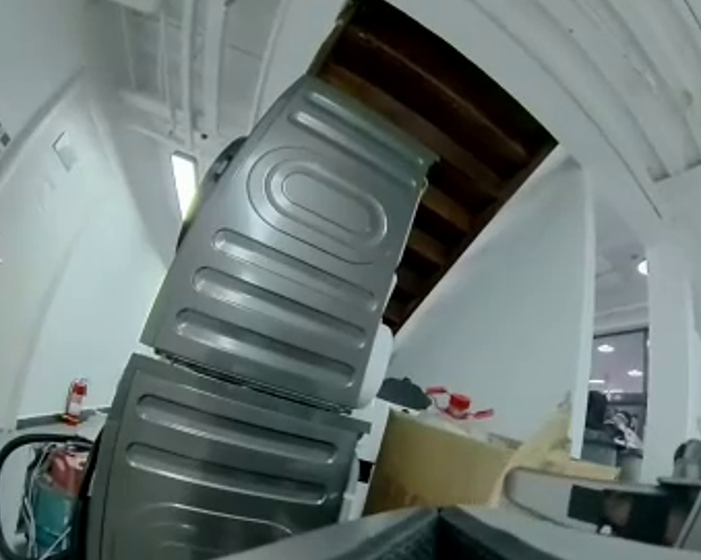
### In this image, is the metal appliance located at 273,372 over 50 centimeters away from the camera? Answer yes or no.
yes

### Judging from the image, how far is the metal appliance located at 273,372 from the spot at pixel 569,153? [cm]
about 187 centimeters

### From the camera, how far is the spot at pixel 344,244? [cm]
about 78 centimeters

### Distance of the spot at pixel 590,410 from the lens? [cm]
about 112 centimeters

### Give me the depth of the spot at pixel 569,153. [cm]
about 150 centimeters

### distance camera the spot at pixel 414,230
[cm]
about 198 centimeters

